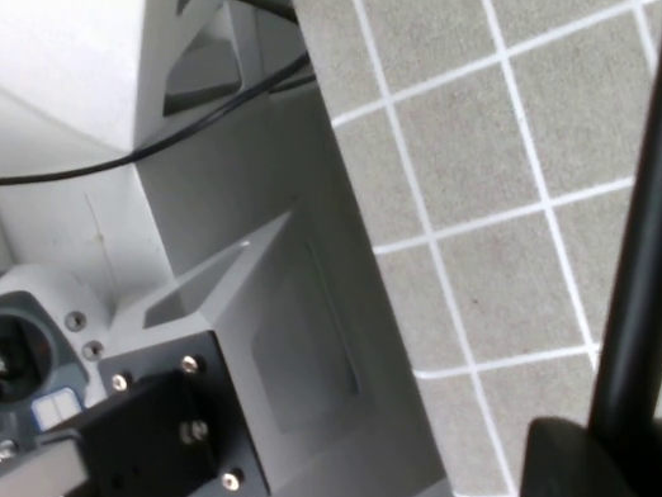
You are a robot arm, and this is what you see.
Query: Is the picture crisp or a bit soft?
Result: A bit soft
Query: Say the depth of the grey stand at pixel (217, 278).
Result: 28.9 centimeters
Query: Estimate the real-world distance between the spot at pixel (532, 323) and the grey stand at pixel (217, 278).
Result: 13.1 centimeters
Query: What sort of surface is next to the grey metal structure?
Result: A speckled surface with pale grid lines
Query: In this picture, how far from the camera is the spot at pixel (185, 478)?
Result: 22.8 centimeters
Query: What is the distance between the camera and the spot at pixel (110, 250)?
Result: 31.6 centimeters
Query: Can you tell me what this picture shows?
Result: It shows grey and white machine parts with black fittings, screws and a dark cable, beside a speckled surface marked with a grid of pale lines.
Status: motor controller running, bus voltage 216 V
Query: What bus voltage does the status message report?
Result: 216 V
